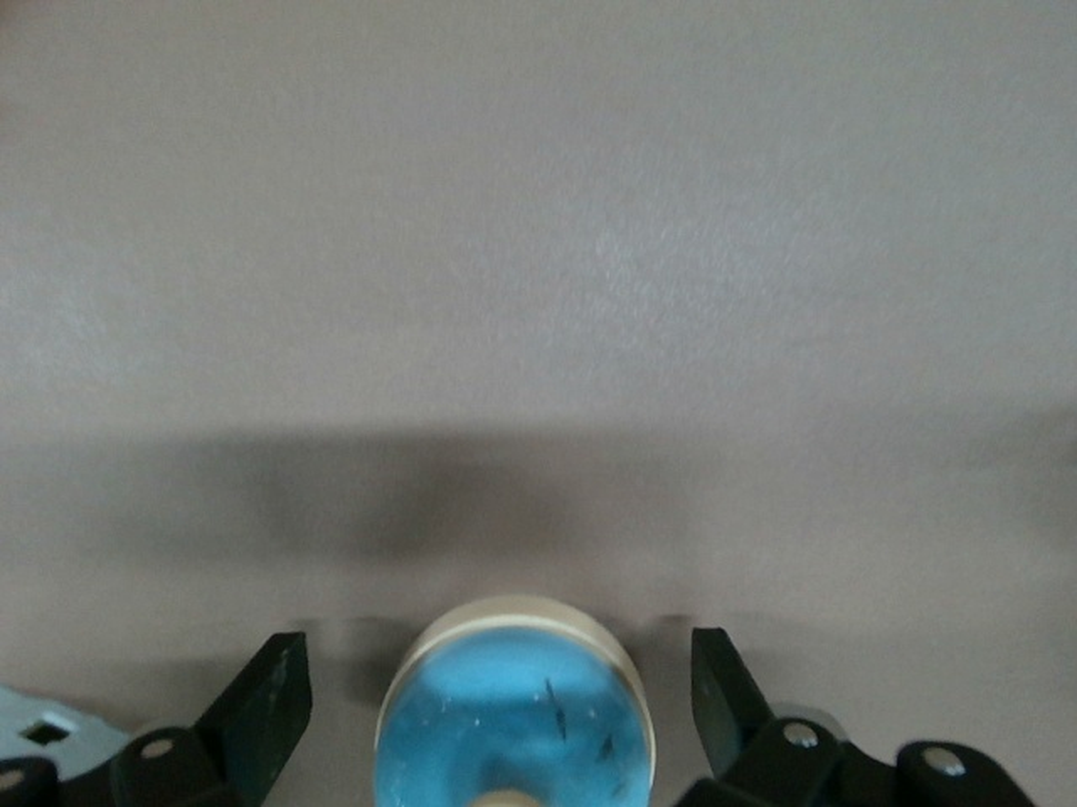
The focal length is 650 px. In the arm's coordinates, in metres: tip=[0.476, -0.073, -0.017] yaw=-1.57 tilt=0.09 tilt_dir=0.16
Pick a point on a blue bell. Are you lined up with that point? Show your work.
Blue bell: pixel (510, 713)
Going straight down, the gripper lands at: (499, 643)
Offset right in the image ~ 0.005 m
Offset up in the image ~ 0.000 m
Image right, in the arm's axes = (cos(yaw), sin(yaw)) = (cos(-1.57), sin(-1.57)) = (0.001, -1.000)
Image up, in the arm's axes = (-sin(yaw), cos(yaw)) = (1.000, 0.001)
Move = offset right * image right + offset up * image up = 0.005 * (0.001, -1.000) + 0.000 * (1.000, 0.001) = (0.000, -0.005) m
Goal = tip + move = (0.476, -0.073) + (0.000, -0.005) = (0.476, -0.078) m
Distance to move = sqrt(0.000**2 + (-0.005)**2) = 0.005 m
Lined up (within 0.02 m)? 0.005 < 0.02, so yes
